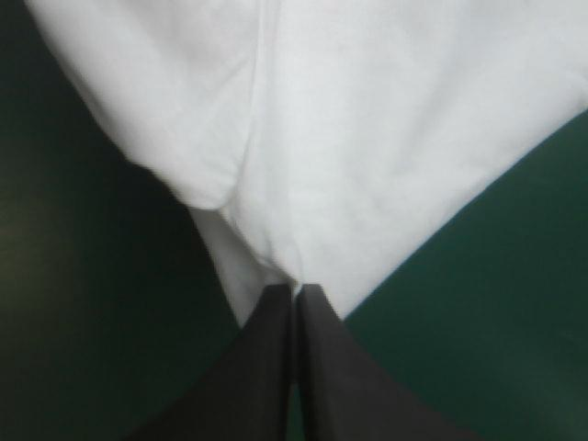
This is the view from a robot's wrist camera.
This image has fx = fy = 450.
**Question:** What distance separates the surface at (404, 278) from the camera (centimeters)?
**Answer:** About 19.0 cm

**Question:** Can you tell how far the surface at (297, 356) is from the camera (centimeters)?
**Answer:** About 10.9 cm

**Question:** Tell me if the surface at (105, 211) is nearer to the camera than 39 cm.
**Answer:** Yes

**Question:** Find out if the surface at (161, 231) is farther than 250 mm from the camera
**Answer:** No

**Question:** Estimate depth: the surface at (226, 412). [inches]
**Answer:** About 2.6 in

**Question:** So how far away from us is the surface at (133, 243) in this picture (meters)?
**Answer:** About 0.162 m

